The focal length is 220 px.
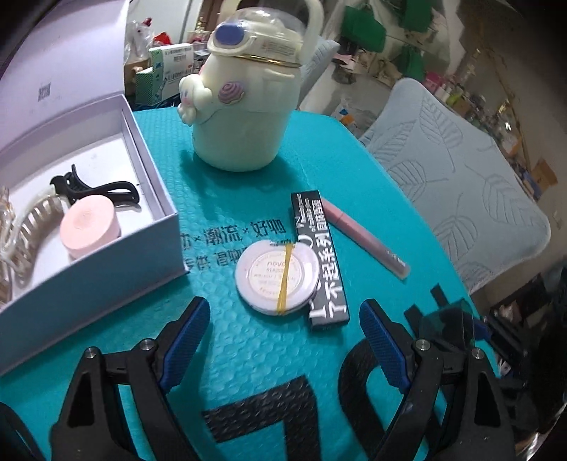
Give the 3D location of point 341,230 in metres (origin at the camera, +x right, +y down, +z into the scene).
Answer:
(0.057, -0.009, 0.206)

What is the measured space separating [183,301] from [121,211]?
0.307 ft

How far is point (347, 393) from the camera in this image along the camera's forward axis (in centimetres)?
11.8

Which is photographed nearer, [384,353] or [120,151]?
[384,353]

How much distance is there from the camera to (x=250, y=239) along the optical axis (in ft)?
0.556

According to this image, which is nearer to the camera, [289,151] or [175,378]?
[175,378]

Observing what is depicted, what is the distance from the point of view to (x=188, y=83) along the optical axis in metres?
0.132

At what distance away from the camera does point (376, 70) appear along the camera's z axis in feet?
5.006

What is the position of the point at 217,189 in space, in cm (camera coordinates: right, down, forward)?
(-6.0, -4.6, 19.0)

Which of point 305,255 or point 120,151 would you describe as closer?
point 305,255

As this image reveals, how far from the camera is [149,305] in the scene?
11.4cm

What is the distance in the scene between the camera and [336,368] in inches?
5.02

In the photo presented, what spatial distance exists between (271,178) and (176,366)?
19.6 cm

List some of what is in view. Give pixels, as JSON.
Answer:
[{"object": "pink round case", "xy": [90, 227]}, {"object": "beige clip", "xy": [32, 227]}, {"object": "black carton", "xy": [319, 255]}]

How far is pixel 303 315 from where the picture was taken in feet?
0.476

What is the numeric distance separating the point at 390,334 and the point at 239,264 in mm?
98

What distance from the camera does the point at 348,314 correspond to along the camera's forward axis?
0.131m

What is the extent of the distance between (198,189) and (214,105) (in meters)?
0.077
